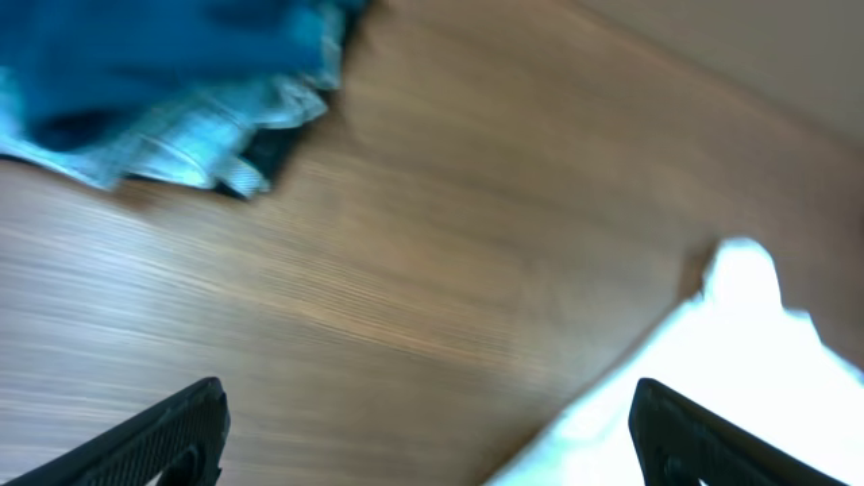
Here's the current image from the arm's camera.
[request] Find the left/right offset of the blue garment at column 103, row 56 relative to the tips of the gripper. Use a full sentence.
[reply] Centering the tool tip on the blue garment at column 103, row 56 calls for a sideways translation of 16.3 cm left.
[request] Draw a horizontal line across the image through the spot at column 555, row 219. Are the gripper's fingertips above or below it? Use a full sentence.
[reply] In the image, the gripper's fingertips are below the spot at column 555, row 219.
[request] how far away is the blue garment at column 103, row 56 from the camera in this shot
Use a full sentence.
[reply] Measured from the camera, the blue garment at column 103, row 56 is 21.5 cm away.
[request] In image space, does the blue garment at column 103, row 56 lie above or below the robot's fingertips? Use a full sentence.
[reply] In the shot, the blue garment at column 103, row 56 is above the robot's fingertips.
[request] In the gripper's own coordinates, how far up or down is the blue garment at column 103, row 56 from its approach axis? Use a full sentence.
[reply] The tool-frame vertical offset from the gripper line to the blue garment at column 103, row 56 comes out to 6.1 cm up.
